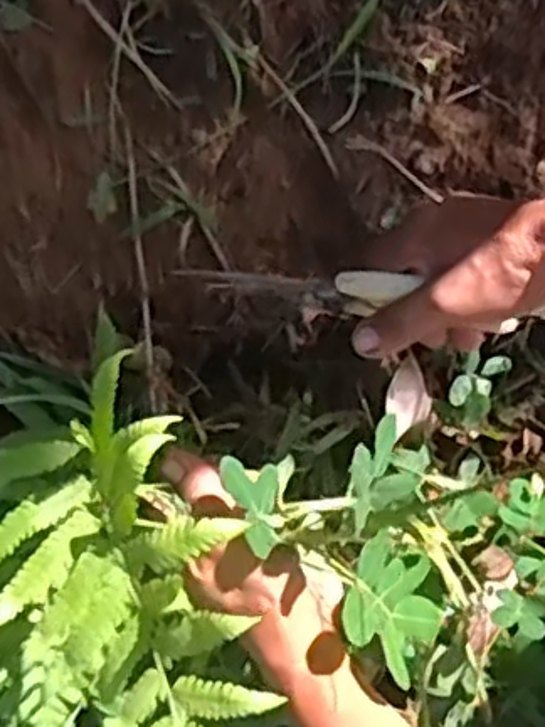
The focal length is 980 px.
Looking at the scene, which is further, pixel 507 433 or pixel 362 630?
pixel 507 433

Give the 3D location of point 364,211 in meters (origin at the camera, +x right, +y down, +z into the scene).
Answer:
(0.051, -0.084, 0.545)

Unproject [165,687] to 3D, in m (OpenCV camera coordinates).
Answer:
(-0.040, 0.122, 0.373)

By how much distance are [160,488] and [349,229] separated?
0.598ft

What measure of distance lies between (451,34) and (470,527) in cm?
31.5

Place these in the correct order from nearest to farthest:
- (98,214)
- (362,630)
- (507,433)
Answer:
(362,630) < (98,214) < (507,433)

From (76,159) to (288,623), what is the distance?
0.26 m

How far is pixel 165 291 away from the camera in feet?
1.78

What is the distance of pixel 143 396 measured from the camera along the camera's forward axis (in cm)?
53.4

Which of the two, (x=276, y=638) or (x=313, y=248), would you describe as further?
(x=313, y=248)

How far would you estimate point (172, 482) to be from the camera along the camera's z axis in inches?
19.89

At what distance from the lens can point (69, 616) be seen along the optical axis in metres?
0.41

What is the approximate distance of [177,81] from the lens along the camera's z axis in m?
0.53

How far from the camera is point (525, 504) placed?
0.61 m

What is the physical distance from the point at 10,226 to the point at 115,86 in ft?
0.29

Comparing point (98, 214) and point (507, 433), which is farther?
point (507, 433)

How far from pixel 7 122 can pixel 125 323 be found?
118 mm

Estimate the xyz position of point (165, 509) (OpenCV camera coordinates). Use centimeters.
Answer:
(-5.1, 7.1, 48.5)

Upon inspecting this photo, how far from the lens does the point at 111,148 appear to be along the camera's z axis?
51.9 centimetres

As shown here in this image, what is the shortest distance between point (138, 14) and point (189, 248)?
0.12 metres

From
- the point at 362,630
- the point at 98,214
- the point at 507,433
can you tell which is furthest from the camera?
the point at 507,433

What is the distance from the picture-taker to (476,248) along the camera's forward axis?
1.451 feet

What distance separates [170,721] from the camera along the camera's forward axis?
37.0 centimetres
